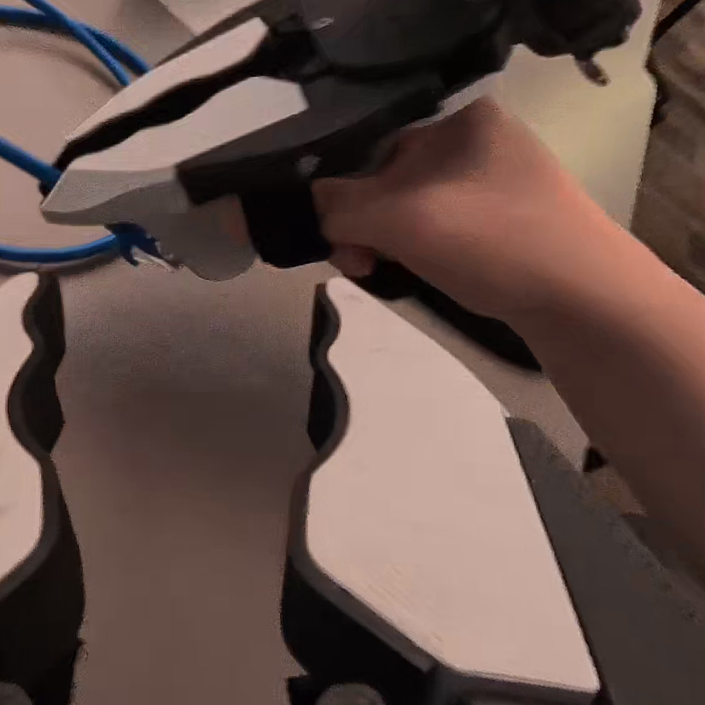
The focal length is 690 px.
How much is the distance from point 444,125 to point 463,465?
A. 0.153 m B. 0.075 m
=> A. 0.153 m
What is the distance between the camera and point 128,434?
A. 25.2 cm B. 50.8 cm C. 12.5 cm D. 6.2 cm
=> A. 25.2 cm
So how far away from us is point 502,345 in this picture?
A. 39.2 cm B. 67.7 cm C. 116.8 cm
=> A. 39.2 cm
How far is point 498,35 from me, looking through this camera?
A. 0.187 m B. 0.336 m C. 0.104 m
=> A. 0.187 m
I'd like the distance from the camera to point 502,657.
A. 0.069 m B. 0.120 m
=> A. 0.069 m
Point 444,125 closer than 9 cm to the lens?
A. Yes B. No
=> B. No
